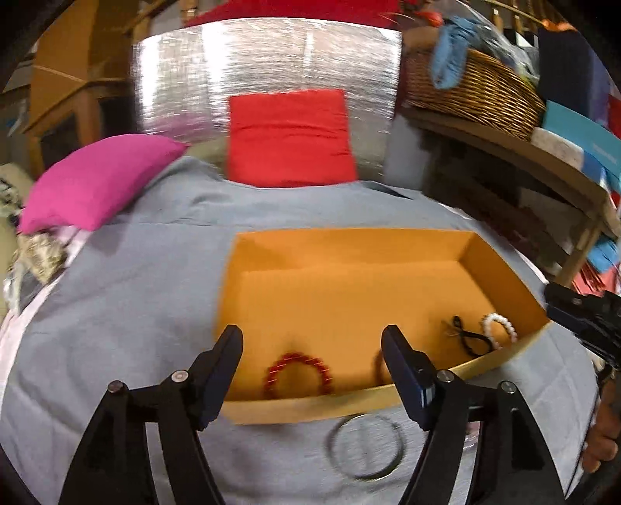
I need to know: is the red cushion @ x=289, y=138 over 1200 millimetres from the camera? Write 1 for yes and 0 for no.
0
between the wicker basket @ x=470, y=93 and the silver foil panel @ x=268, y=74 which is further from camera
the silver foil panel
Report the depth value at the orange box @ x=349, y=249. Use millimetres.
approx. 311 millimetres
Is the distance from the camera to pixel x=497, y=259 smaller than the distance from the camera to pixel x=169, y=352? Write 1 for yes and 0 for no.
0
What distance separates pixel x=500, y=357 from the camera? Use millimetres.
approx. 172 millimetres
